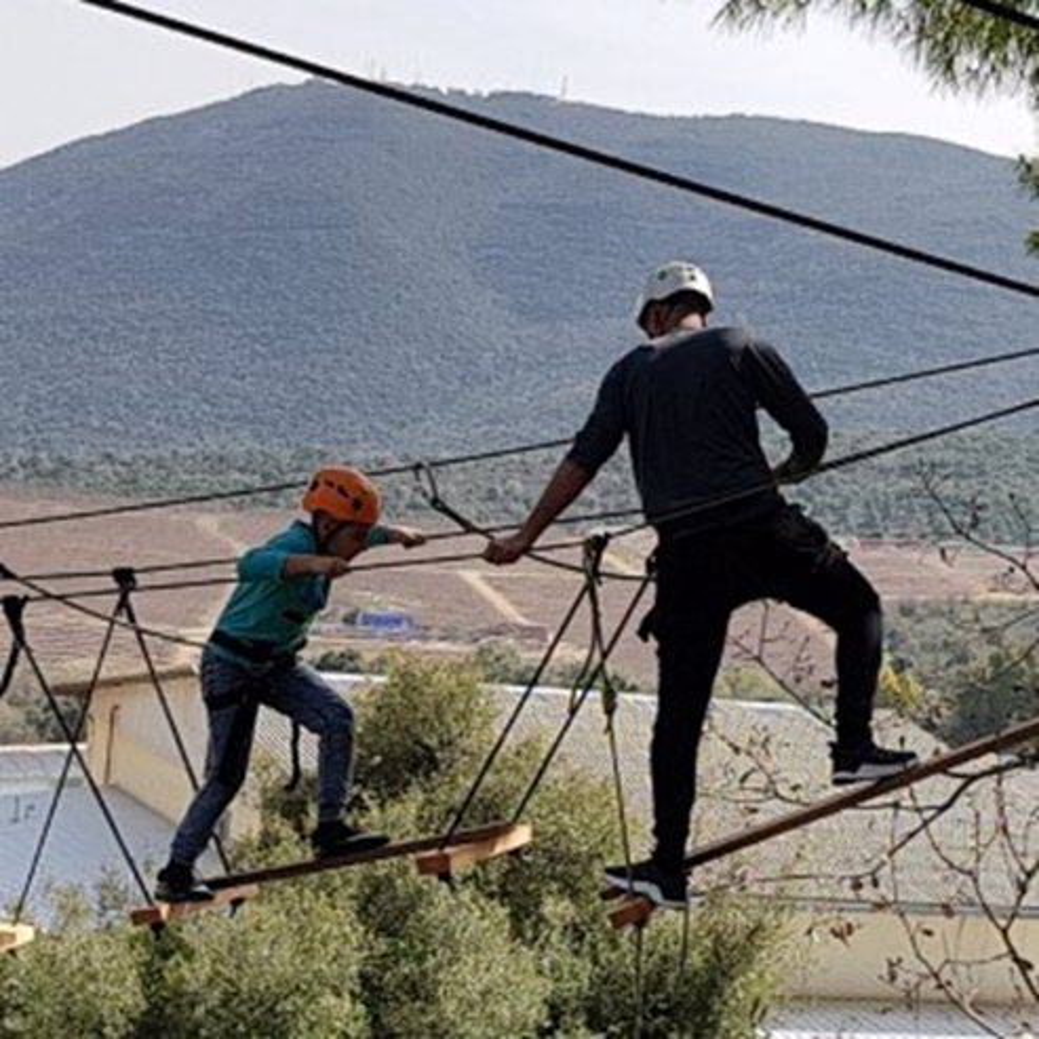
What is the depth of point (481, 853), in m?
9.095
